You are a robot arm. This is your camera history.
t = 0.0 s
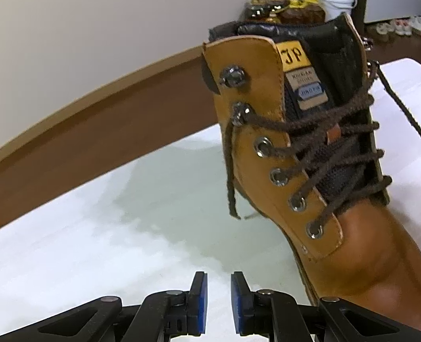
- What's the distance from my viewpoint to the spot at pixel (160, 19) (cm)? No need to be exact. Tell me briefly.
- 160 centimeters from the camera.
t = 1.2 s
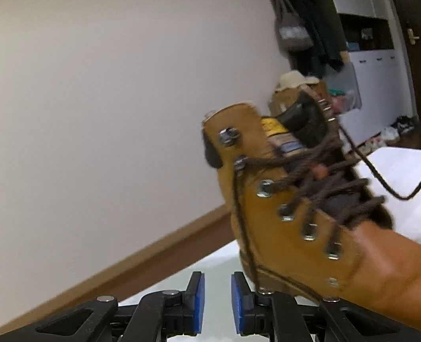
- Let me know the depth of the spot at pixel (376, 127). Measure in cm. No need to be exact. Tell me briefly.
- 253 centimeters, roughly.
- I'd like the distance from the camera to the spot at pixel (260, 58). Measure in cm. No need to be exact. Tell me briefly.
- 220 centimeters or so.
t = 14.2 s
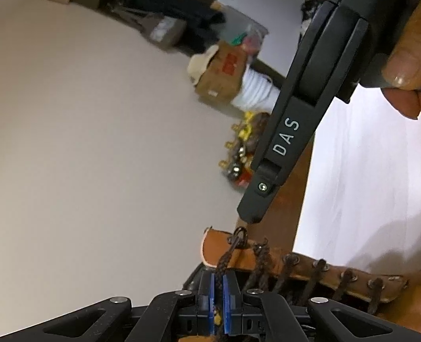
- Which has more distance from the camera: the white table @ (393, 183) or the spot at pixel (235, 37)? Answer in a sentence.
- It's the spot at pixel (235, 37).
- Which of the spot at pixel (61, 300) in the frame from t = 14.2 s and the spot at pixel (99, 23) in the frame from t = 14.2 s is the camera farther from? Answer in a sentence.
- That would be the spot at pixel (99, 23) in the frame from t = 14.2 s.
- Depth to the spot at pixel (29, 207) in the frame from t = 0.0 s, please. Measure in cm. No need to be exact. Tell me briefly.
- Somewhere near 125 centimeters.
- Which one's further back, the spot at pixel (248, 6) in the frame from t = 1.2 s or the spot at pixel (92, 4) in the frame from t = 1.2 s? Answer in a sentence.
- It would be the spot at pixel (248, 6) in the frame from t = 1.2 s.
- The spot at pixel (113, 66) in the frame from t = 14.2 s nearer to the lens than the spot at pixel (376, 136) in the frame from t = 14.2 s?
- nope
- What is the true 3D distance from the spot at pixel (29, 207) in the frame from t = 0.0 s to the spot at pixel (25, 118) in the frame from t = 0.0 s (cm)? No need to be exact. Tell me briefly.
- Just about 64 centimeters.
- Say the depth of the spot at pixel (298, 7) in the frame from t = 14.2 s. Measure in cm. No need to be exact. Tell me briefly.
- Roughly 275 centimeters.
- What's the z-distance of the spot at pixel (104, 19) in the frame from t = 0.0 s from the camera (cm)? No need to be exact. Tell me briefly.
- About 144 centimeters.
